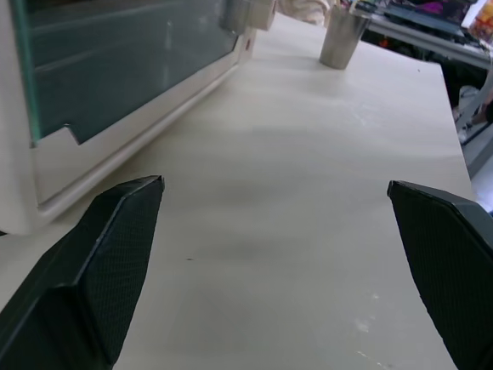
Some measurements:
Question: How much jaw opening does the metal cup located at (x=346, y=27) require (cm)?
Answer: Maybe 4.6 centimeters.

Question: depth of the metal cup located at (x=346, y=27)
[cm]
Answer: Roughly 47.2 centimeters from the viewpoint.

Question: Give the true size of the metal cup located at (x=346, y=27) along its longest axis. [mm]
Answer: It measures roughly 79 millimeters.

